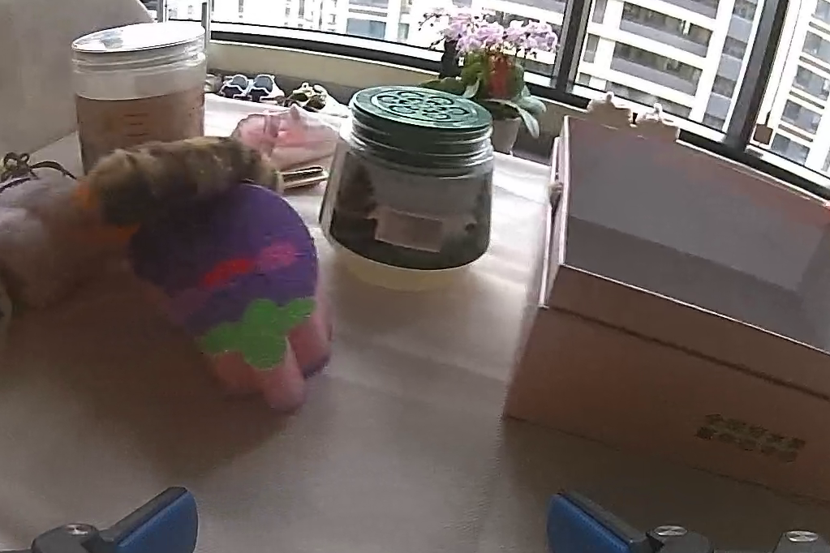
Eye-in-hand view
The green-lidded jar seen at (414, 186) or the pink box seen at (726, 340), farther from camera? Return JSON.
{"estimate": "green-lidded jar"}

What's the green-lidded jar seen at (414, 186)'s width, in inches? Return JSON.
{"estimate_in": 2.9}

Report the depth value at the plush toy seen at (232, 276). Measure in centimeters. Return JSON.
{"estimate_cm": 22.1}

